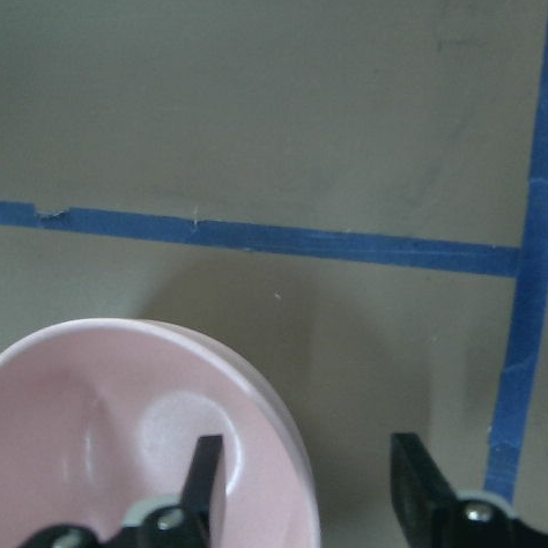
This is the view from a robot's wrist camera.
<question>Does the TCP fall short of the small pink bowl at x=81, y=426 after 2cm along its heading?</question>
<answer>Yep</answer>
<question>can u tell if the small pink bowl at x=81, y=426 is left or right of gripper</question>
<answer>Left</answer>
